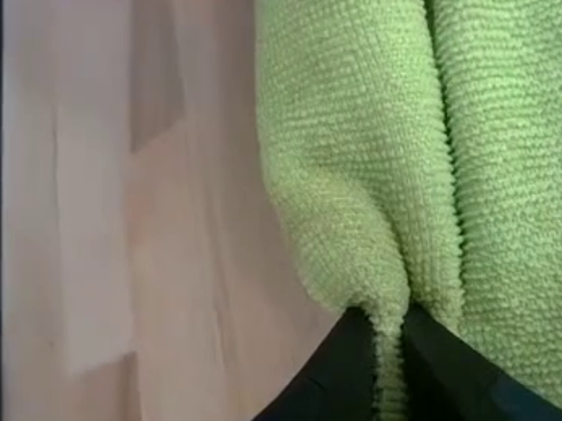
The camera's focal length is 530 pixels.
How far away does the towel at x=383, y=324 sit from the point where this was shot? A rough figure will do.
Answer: 0.09 meters
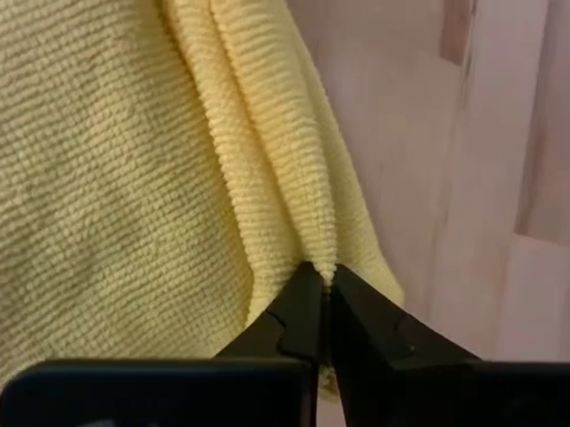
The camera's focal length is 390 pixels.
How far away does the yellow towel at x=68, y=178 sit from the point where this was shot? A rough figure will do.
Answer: 0.08 meters
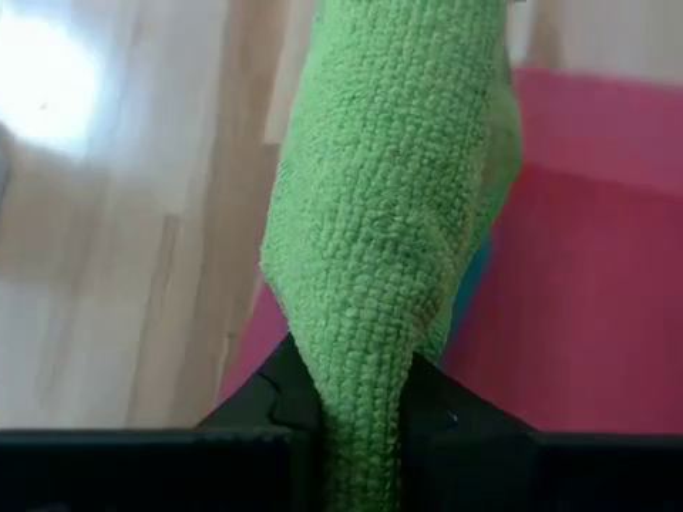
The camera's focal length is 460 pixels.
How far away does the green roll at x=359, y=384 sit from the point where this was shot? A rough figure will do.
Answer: 0.07 meters
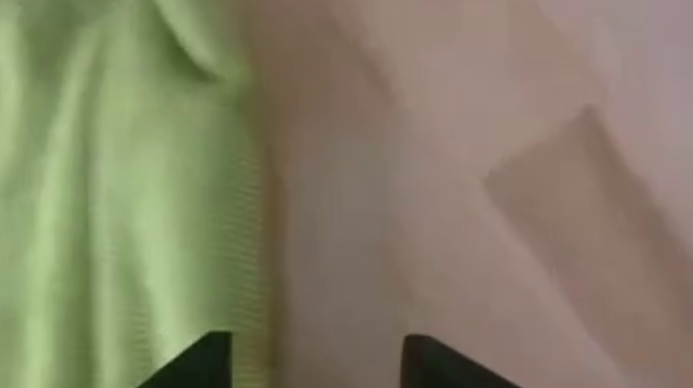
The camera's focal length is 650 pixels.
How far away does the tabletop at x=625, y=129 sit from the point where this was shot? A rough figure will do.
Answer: 0.17 meters
